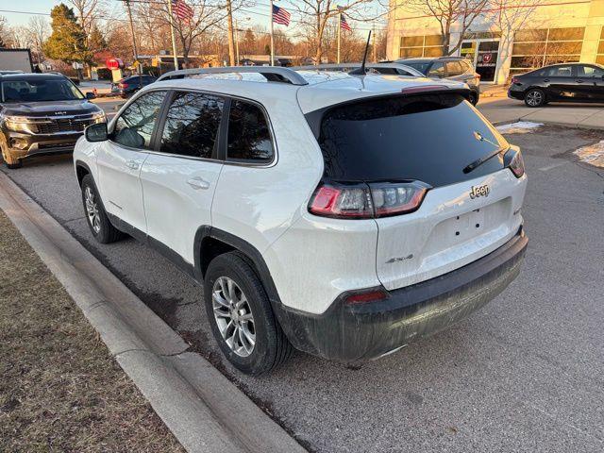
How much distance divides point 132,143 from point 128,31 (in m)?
63.4

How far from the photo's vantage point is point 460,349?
3145 millimetres

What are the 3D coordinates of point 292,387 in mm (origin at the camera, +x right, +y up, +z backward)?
(-61, -986, -2836)

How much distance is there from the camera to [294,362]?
120 inches

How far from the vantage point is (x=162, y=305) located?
388 centimetres

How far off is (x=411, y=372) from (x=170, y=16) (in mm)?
20205

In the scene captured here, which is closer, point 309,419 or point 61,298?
point 309,419

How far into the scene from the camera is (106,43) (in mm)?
59469

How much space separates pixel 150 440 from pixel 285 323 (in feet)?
2.87

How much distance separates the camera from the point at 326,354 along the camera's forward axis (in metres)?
2.39

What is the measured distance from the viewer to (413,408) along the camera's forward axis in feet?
8.63

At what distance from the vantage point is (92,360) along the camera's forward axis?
2893mm

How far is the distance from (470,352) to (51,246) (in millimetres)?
4152

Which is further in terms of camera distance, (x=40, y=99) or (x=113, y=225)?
(x=40, y=99)

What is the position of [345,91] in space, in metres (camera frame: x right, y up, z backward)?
(0.23, 0.71, -2.42)

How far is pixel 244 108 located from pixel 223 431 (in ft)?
5.93

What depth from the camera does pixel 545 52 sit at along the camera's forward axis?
88.3ft

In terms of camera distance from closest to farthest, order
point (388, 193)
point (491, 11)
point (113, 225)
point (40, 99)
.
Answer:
point (388, 193) → point (113, 225) → point (40, 99) → point (491, 11)

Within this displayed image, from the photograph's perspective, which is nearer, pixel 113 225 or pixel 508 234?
pixel 508 234

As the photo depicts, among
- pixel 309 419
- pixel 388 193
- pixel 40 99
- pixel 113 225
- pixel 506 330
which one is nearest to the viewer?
pixel 388 193

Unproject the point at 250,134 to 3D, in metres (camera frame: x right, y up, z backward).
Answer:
(-0.30, 0.54, -2.71)

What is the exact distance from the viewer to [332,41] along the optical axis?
49062 mm

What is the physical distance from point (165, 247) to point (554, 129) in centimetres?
1198
